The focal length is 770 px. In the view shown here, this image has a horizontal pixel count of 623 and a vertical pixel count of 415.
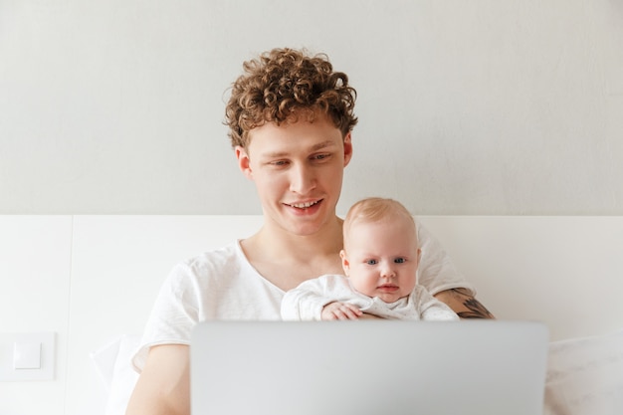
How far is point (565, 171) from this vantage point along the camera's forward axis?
218 cm

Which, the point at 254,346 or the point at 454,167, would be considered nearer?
the point at 254,346

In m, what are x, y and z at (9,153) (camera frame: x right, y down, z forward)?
(-0.81, -0.14, 2.07)

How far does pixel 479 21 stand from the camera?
7.16 feet

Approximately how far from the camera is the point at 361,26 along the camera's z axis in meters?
2.15

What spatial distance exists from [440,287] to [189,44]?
95cm

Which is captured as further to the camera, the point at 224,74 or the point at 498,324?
the point at 224,74

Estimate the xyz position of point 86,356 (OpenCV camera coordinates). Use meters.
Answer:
(-0.58, 0.38, 1.96)

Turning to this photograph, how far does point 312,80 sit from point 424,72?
52 centimetres

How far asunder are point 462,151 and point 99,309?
107 cm

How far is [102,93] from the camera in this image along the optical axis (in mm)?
2094

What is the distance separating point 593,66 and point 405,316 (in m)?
1.11

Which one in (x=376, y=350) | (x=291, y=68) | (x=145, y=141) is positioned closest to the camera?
(x=376, y=350)

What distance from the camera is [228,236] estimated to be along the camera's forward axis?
2.04 m

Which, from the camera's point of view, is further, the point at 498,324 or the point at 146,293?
the point at 146,293

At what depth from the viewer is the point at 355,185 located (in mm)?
2129

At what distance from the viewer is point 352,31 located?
2148 millimetres

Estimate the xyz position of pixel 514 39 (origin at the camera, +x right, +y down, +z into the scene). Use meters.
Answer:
(0.58, -0.48, 2.19)

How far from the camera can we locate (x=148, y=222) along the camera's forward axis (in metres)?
2.02

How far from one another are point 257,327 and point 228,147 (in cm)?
123

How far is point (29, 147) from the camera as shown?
6.82 ft

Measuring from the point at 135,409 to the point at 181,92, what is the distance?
895 millimetres

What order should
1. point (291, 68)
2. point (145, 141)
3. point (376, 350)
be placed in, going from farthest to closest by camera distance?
1. point (145, 141)
2. point (291, 68)
3. point (376, 350)
